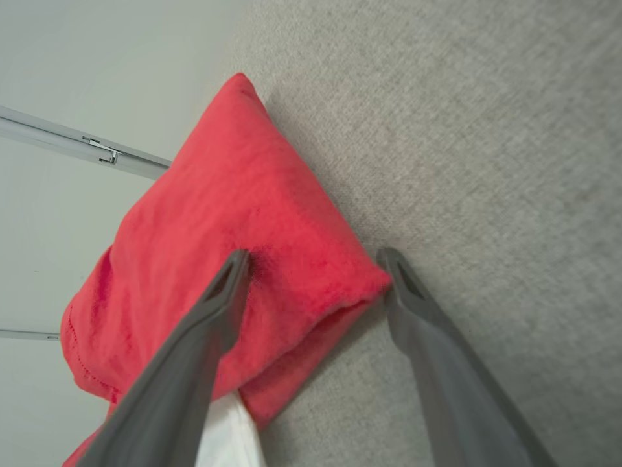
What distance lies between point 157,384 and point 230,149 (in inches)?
3.52

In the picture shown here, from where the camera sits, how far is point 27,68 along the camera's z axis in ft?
1.835

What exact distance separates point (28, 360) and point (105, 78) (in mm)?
1133

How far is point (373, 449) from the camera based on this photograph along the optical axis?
10.3 cm

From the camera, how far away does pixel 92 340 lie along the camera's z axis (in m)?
0.178

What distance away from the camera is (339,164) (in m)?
0.121

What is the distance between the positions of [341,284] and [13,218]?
1030 mm

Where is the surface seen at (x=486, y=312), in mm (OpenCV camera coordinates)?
(43, 20, 80)

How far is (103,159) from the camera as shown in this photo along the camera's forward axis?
724 mm

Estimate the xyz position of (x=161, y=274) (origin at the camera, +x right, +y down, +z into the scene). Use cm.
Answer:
(-6.7, 1.8, 14.2)

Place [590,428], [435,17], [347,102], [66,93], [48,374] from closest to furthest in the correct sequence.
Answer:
[590,428], [435,17], [347,102], [66,93], [48,374]

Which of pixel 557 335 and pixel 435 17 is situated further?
pixel 435 17

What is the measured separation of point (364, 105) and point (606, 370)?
0.324 feet

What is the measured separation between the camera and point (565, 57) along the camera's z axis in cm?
7.1

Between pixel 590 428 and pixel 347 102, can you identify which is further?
pixel 347 102

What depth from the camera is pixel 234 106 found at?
0.135 m

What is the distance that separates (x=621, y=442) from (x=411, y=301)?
0.048m

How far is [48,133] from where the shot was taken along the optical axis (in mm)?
652

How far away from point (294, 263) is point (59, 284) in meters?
1.215

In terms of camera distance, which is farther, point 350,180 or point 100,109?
point 100,109

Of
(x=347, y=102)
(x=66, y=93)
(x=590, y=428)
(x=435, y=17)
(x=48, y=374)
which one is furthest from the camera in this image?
(x=48, y=374)

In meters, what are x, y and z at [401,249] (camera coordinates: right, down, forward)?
(0.027, 0.005, 0.098)

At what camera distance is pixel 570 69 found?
7.0cm
